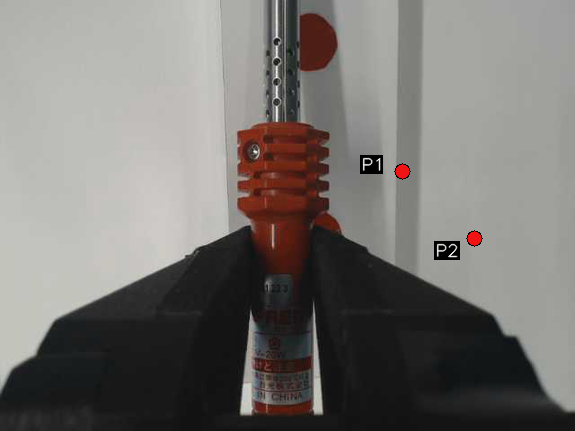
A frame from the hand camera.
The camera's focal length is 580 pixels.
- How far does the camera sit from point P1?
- About 214 mm.
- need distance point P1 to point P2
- About 39 mm.
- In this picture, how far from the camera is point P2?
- About 220 mm.
